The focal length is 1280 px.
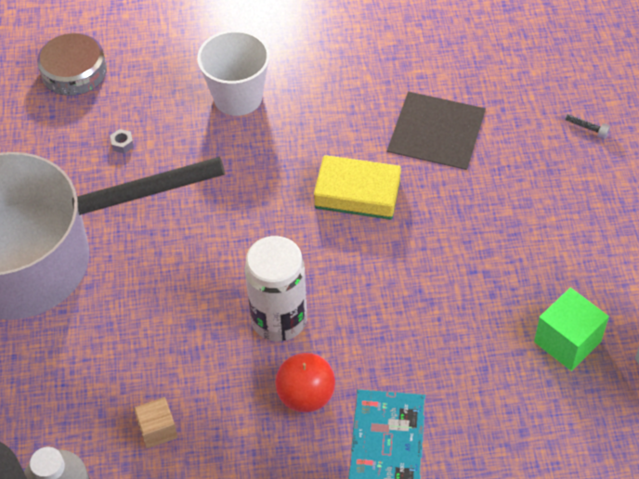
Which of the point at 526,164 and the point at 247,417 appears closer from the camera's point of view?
the point at 247,417

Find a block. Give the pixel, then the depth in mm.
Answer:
(570,329), 1367 mm

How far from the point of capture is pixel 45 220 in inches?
60.08

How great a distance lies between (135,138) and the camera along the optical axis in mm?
1601

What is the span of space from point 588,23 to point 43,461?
3.068 feet

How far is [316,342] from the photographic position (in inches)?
56.16

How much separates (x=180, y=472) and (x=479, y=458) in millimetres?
314

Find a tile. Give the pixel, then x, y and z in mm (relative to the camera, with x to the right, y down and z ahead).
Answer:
(436, 130), at (147, -137, 1596)

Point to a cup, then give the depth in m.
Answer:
[235,65], 1.636 m

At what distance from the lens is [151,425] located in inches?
52.47

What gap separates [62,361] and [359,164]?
16.43 inches

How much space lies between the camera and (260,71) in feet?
5.116

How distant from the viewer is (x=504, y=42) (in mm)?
1684

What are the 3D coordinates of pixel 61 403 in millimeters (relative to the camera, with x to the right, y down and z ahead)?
(-279, 178, 1389)

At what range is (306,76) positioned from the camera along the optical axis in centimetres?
165.6

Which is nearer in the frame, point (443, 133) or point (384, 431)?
point (384, 431)

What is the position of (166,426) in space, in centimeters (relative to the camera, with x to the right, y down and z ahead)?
(-15.9, 19.5, 133.3)

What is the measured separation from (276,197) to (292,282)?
224 mm

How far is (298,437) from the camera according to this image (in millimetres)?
1359

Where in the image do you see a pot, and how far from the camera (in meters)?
[31, 223], 1.524 meters
